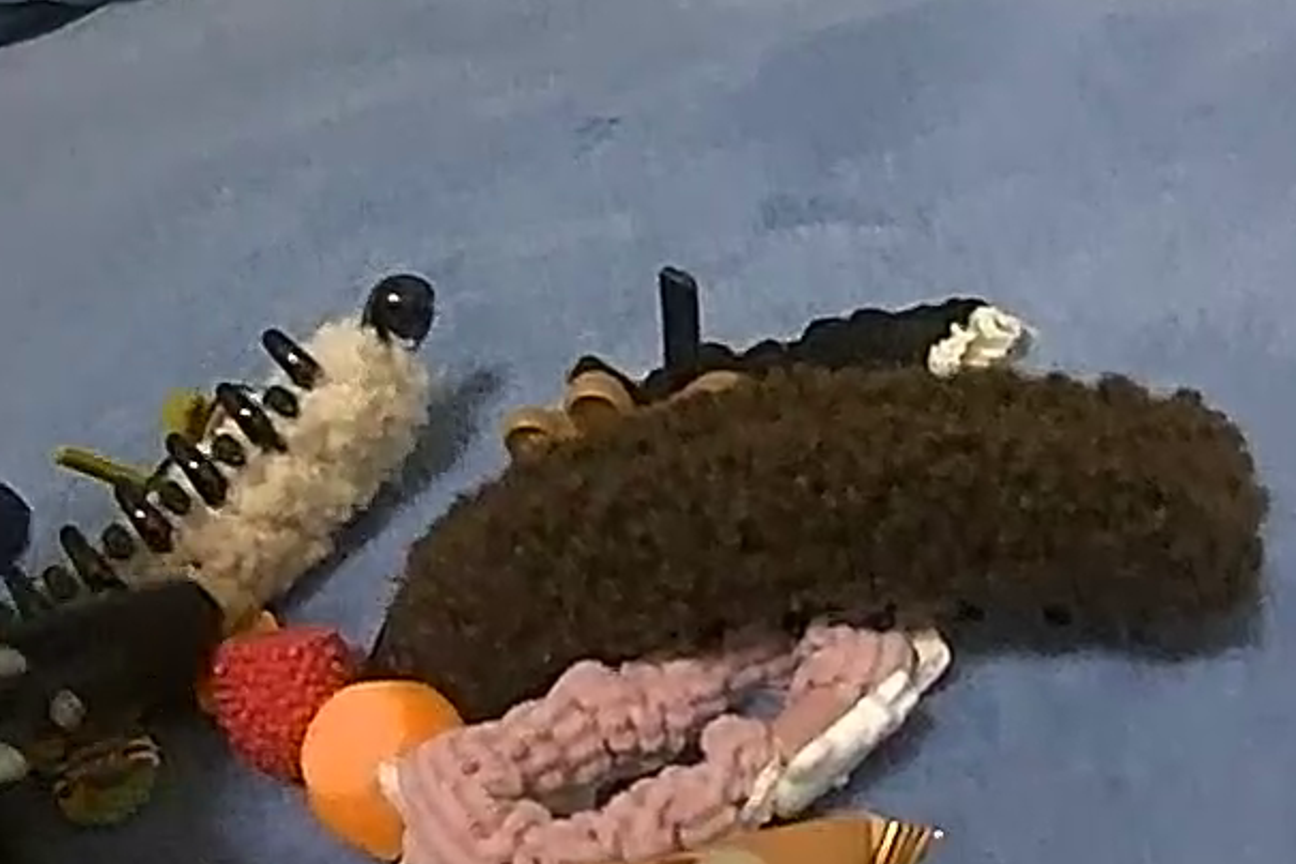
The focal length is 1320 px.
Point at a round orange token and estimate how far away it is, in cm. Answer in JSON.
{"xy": [360, 726], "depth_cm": 18.2}
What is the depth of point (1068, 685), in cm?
17.6
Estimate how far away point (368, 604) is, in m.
0.222
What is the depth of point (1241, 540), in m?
0.156
